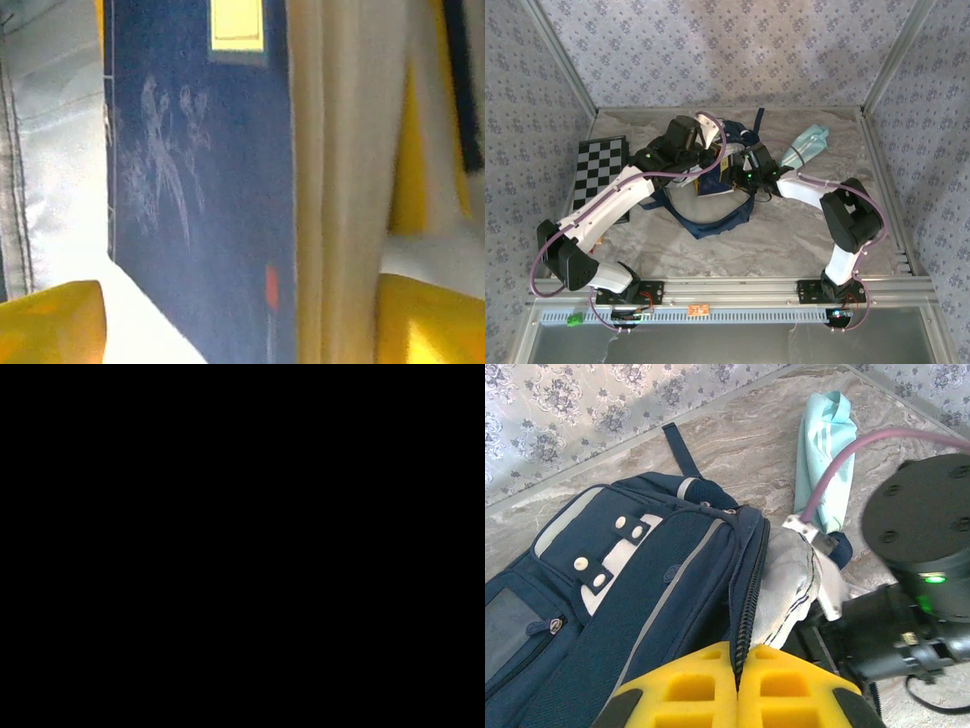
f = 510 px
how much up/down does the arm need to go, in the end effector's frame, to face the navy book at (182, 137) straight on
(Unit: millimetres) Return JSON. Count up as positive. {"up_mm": 14}
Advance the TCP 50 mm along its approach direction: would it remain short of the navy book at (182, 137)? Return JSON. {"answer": false}
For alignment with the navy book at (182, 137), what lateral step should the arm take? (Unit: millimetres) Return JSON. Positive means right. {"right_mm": -12}
